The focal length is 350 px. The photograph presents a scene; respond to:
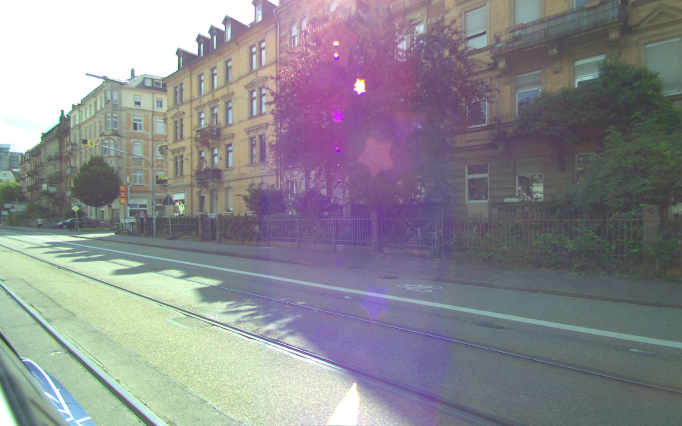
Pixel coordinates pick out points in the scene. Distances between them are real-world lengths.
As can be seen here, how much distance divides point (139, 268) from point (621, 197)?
13783 mm

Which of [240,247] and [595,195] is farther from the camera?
[240,247]

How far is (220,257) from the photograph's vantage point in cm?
1370

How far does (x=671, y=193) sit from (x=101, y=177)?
5136 cm

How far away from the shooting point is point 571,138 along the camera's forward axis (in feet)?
41.1

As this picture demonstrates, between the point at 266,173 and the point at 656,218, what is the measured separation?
22.2 m

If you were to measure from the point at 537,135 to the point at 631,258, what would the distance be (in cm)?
697

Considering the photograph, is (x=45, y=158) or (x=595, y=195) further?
(x=45, y=158)

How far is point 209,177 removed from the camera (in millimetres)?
30091

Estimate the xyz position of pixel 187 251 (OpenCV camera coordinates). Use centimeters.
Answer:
(-694, 179, 1659)

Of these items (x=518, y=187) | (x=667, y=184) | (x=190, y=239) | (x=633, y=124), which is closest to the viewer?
(x=667, y=184)

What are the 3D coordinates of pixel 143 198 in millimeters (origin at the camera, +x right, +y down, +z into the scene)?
(-28004, -1884, 51638)

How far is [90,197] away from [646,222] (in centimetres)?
5167

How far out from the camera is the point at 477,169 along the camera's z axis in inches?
774

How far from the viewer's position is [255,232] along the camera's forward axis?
17.8m

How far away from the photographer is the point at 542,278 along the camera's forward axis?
310 inches

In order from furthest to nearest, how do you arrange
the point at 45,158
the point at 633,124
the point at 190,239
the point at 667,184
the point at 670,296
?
1. the point at 45,158
2. the point at 190,239
3. the point at 633,124
4. the point at 667,184
5. the point at 670,296

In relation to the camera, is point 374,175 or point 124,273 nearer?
point 124,273

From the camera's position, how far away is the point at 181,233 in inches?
900

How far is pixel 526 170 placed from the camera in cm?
1525

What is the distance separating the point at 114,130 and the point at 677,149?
57554 millimetres

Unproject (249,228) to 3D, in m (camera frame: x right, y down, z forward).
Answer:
(-4.40, 0.81, 18.03)

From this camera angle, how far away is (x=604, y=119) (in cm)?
1197
